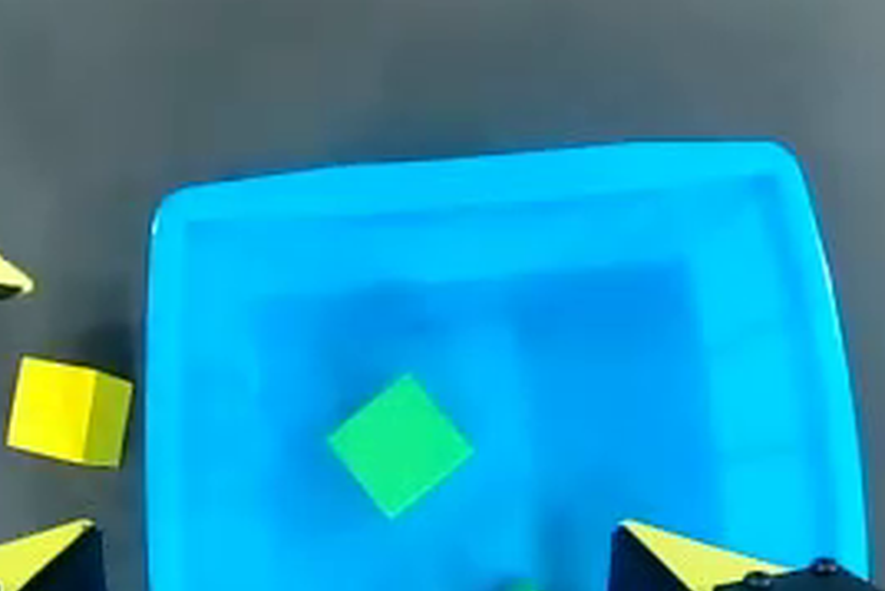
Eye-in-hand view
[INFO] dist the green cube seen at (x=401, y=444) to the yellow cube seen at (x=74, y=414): 10cm
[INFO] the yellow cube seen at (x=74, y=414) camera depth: 20cm
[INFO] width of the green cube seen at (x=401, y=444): 3cm
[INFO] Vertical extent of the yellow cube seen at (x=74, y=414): 3cm
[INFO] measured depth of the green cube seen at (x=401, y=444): 18cm
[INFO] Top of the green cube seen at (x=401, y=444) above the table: 4cm
